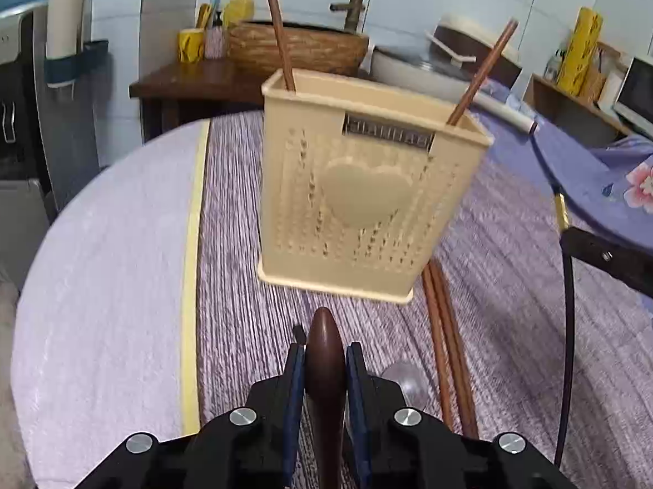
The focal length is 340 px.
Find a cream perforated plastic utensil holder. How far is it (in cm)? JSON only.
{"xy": [366, 170], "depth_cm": 19.9}
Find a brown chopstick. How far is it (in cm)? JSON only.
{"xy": [505, 37], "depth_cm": 19.7}
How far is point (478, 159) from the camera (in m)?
0.187
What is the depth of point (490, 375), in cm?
24.2
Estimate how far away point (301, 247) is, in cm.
25.3
